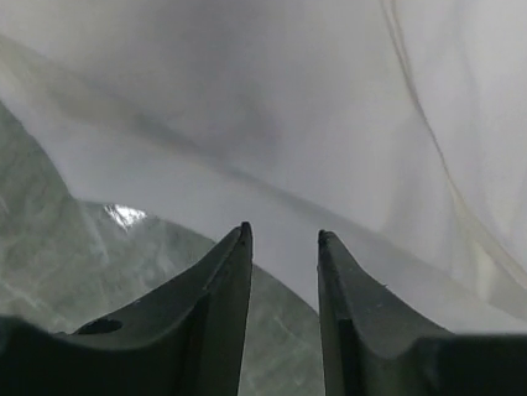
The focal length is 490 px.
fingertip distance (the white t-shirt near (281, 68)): 0.07 metres
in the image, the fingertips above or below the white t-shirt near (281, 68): below
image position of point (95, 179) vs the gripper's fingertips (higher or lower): higher
